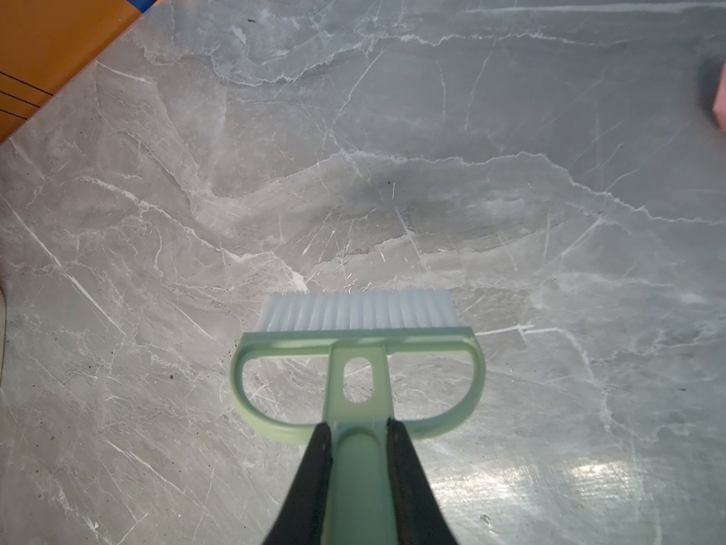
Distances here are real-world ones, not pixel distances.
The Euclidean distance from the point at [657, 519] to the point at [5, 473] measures 0.71 metres.
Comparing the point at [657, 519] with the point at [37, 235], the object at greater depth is the point at [37, 235].
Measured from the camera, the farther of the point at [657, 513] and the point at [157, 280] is the point at [157, 280].
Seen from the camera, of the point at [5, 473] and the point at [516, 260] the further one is the point at [5, 473].
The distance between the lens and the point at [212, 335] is 0.29 metres.
